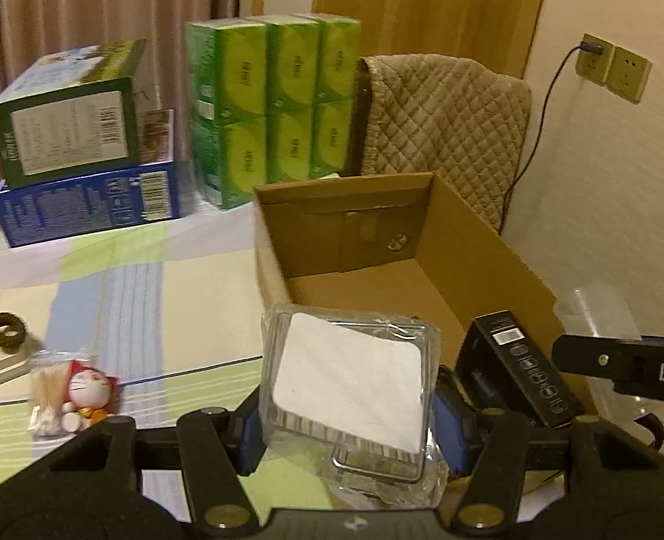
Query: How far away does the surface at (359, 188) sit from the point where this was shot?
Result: Approximately 18.2 inches.
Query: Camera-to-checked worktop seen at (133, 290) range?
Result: Approximately 18.8 inches.
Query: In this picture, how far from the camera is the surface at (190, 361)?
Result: Approximately 16.2 inches.
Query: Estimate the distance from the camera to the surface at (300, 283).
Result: Approximately 20.0 inches.
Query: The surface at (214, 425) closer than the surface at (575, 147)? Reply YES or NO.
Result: YES.
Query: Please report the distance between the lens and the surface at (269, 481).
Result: Approximately 12.8 inches.
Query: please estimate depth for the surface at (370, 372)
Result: Approximately 5.7 inches.
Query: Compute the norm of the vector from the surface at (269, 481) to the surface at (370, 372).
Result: Approximately 9.3 inches.
